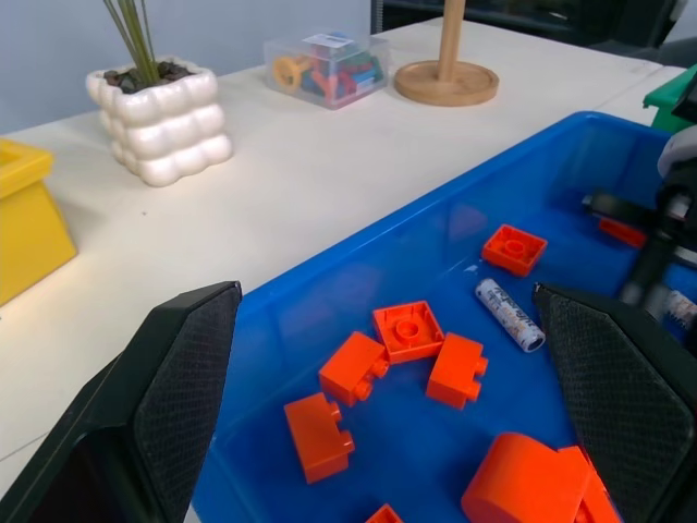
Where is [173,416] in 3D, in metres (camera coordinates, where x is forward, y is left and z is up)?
(0.066, 0.027, -0.024)

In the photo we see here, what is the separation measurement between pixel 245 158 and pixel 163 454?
37.4 centimetres

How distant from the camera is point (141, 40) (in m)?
0.348

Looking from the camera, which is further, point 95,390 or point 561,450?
point 561,450

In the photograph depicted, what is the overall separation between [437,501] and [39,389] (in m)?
0.208

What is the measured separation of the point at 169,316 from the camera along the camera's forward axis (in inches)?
2.95

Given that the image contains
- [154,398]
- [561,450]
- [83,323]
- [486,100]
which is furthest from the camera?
[486,100]

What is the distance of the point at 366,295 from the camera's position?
226 mm

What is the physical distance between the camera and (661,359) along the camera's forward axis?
0.064m

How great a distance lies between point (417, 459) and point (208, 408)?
134 mm

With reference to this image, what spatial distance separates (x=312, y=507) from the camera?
0.171m

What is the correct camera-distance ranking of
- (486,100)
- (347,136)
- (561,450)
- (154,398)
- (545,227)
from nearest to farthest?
(154,398) → (561,450) → (545,227) → (347,136) → (486,100)

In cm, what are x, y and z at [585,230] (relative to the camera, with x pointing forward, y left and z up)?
(30.1, -17.1, 2.3)

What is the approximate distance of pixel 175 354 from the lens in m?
0.067

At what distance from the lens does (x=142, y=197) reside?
362 millimetres

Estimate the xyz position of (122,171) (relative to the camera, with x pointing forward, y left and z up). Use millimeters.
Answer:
(395, 208, 85)

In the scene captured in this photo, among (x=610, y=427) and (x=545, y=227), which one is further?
(x=545, y=227)

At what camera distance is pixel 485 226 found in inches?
11.04

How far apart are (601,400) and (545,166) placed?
0.265 metres

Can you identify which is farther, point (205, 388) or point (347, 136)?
point (347, 136)

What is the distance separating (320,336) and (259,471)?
0.219ft

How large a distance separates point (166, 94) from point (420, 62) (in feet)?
1.189

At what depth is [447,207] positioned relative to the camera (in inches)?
9.44
